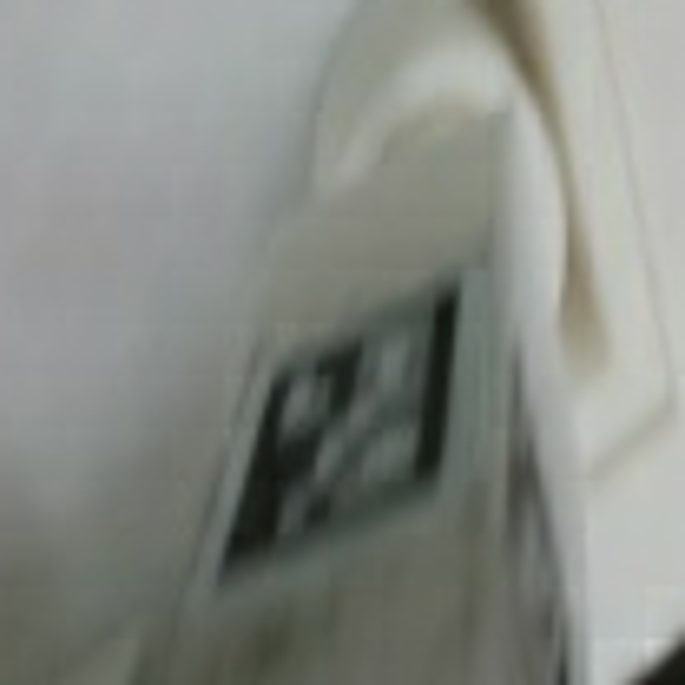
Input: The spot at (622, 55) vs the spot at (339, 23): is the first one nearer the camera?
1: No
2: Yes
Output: 2: Yes
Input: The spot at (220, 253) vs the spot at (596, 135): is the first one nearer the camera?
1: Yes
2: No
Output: 2: No
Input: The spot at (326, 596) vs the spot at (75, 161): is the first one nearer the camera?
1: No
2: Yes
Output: 2: Yes
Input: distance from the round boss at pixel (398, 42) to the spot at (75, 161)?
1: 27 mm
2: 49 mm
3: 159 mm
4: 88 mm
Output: 2: 49 mm
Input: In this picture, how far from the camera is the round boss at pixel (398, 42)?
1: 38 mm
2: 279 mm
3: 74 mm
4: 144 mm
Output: 4: 144 mm
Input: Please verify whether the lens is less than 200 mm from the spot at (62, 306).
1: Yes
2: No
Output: 1: Yes
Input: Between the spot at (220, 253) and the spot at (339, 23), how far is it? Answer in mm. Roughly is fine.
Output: 27 mm
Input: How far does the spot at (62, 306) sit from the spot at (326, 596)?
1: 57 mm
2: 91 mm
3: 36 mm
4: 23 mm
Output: 2: 91 mm
